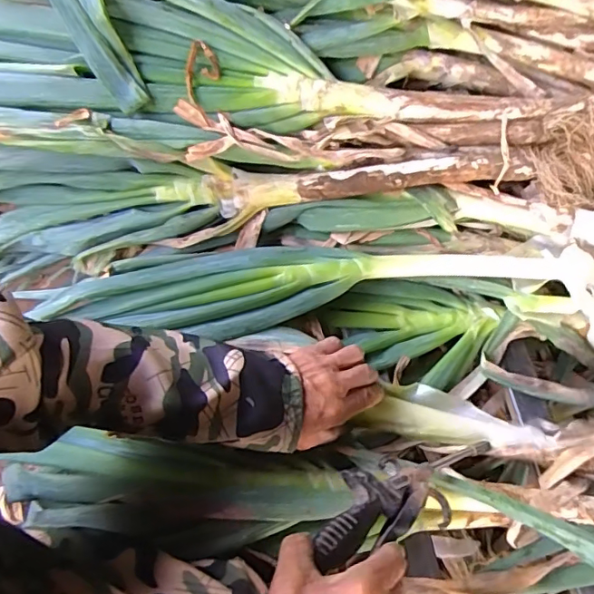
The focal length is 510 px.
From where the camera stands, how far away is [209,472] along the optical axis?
51.1 cm

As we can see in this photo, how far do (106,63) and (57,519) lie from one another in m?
0.46

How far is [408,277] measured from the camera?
0.60m

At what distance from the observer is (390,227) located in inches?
23.62

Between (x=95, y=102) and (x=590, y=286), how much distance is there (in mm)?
556

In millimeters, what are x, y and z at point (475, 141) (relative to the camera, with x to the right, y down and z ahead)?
(203, -175, 587)

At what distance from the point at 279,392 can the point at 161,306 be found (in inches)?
7.60

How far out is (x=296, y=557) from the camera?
34.1 centimetres

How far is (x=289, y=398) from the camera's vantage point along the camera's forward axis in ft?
1.51

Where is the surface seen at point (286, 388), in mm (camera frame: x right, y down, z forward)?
(-10, 84, 463)

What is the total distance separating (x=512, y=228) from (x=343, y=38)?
288 mm

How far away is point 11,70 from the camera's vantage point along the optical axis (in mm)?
550

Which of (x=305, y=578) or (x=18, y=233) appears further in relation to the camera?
(x=18, y=233)

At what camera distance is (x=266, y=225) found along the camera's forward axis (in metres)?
0.60

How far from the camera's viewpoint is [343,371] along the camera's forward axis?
496mm

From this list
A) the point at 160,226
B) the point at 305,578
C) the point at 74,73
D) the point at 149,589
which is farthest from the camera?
the point at 160,226

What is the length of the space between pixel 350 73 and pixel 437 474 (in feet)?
1.46

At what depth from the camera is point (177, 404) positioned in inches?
16.50

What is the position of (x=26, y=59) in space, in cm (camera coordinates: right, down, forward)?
(-28.5, -25.0, 55.8)

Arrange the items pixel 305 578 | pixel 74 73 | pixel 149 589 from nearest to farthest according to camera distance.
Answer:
pixel 305 578 → pixel 149 589 → pixel 74 73

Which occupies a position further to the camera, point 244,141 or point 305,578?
point 244,141

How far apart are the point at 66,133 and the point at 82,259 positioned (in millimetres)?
154
